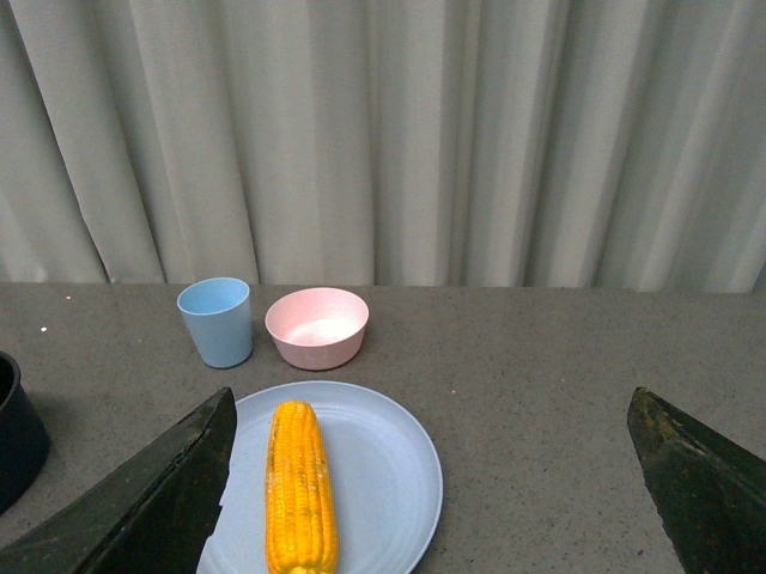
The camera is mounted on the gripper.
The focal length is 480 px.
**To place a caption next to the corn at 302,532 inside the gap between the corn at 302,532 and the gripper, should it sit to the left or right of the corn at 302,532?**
right

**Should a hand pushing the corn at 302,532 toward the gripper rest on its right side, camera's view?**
no

